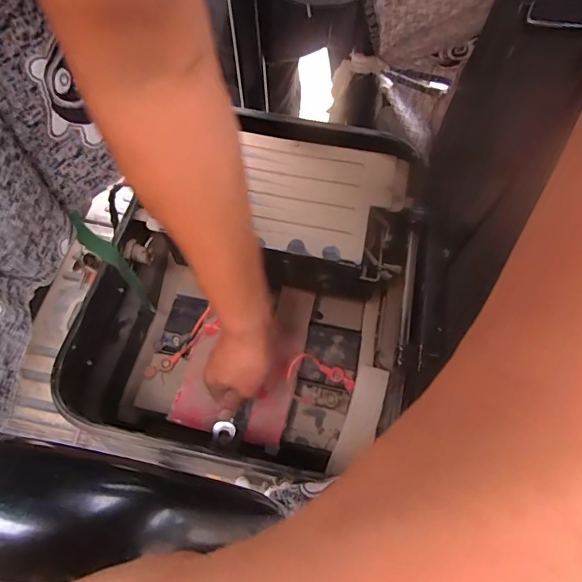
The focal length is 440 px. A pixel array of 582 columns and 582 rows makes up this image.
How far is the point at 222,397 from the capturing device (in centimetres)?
45.9

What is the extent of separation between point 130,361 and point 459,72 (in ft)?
1.685

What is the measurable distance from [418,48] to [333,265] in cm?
24.1

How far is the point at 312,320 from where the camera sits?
573 millimetres

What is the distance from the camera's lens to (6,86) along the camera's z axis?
31.2 cm

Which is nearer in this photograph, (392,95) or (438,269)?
(438,269)

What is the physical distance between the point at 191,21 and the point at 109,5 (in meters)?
0.052

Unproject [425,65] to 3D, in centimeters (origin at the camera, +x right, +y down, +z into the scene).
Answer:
(14.4, -24.1, 46.7)

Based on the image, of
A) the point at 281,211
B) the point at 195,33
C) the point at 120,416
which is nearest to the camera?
the point at 195,33

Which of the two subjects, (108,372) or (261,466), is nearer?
(261,466)

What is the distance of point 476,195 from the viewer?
332 millimetres

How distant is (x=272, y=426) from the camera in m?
0.507

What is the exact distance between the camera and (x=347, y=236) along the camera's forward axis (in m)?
0.485

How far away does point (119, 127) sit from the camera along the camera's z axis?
269mm

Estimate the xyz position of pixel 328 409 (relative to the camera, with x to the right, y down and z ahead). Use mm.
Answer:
(45, 142, 521)

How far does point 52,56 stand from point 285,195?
256 mm

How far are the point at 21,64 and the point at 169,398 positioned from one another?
1.203ft

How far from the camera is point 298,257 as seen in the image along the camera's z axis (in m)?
0.479

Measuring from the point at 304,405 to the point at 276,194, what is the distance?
0.252m

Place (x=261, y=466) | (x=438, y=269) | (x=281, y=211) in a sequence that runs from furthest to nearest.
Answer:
(x=281, y=211), (x=438, y=269), (x=261, y=466)

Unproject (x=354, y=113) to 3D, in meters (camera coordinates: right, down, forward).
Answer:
(0.082, -0.231, 0.568)

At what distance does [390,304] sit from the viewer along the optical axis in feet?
1.756

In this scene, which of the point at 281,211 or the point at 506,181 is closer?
the point at 506,181
